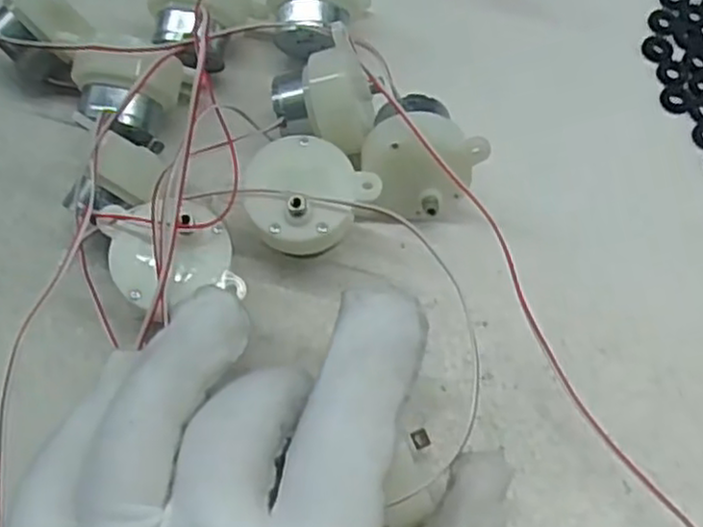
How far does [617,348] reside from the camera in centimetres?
21.4

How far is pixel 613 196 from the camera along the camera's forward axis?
231 millimetres

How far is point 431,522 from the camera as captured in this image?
0.169 metres

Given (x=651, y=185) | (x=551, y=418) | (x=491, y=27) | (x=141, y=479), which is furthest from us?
(x=491, y=27)

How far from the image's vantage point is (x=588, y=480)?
197 millimetres

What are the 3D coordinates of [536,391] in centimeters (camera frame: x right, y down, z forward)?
(5.3, 3.7, 20.8)

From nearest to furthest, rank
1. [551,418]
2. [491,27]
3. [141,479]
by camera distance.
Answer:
[141,479] → [551,418] → [491,27]

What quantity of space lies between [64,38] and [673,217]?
19.5 centimetres

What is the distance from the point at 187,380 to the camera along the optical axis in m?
0.168

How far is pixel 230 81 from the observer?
250 millimetres

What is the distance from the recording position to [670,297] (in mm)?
219

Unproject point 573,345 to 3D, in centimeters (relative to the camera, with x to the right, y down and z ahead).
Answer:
(6.5, 2.4, 21.4)

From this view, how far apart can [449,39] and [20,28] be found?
0.141 metres

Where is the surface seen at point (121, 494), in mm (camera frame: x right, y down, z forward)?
(-50, 50, 158)

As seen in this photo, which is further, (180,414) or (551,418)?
(551,418)

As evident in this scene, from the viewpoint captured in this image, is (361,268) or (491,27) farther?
(491,27)

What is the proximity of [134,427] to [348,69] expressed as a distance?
11.5 centimetres

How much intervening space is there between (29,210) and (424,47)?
0.466 feet

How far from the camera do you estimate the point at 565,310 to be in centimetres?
21.8

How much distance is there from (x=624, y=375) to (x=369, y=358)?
0.088 meters

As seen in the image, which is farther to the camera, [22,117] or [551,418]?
[22,117]

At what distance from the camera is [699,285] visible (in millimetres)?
221
